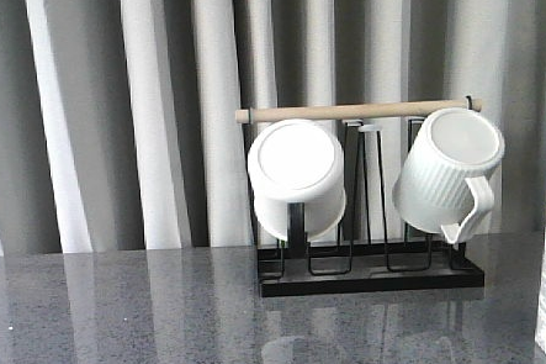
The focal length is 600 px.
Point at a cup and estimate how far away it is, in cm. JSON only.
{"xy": [441, 195], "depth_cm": 55.1}
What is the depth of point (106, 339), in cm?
50.9
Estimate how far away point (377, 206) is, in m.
0.751
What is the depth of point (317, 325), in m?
0.521
